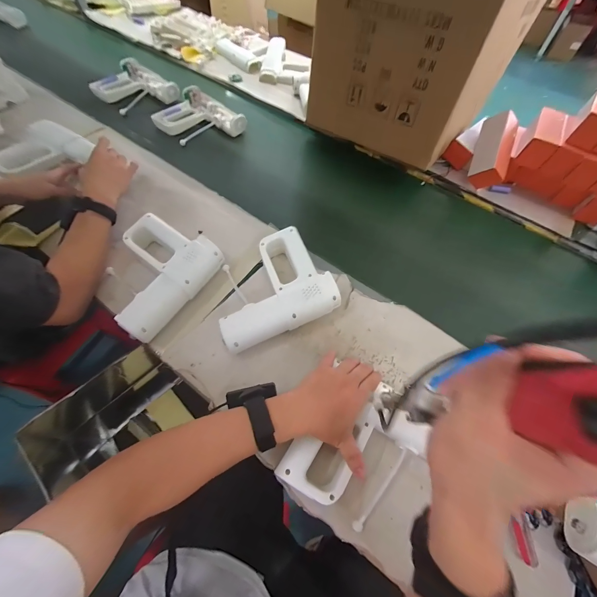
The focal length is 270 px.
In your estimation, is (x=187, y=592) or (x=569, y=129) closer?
(x=187, y=592)

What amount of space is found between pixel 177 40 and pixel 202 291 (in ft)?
4.058

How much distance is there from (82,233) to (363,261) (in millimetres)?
723

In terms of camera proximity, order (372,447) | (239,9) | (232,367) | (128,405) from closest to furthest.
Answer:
1. (372,447)
2. (232,367)
3. (128,405)
4. (239,9)

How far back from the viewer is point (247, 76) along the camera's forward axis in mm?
992

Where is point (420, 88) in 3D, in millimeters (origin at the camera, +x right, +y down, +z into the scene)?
(260, -448, 584)

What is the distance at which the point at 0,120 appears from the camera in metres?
0.840

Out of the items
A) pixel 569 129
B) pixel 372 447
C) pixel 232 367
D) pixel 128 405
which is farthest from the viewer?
pixel 128 405

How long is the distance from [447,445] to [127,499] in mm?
303

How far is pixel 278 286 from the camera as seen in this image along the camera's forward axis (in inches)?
19.49

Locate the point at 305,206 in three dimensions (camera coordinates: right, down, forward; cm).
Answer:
(2.1, -26.9, 79.7)

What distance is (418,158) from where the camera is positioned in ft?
2.193

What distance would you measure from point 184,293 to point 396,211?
2.159 feet

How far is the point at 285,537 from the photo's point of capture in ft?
1.739

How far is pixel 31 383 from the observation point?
0.775 meters

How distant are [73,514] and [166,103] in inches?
43.68

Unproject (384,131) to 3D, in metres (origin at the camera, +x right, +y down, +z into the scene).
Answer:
(0.210, -0.408, 0.668)

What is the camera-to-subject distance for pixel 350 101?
67.2 cm

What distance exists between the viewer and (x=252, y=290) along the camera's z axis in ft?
1.797

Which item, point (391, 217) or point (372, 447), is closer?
point (372, 447)

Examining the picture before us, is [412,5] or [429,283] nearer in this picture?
[412,5]

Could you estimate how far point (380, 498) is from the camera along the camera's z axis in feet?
1.251

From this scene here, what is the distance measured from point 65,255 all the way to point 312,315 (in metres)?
0.477
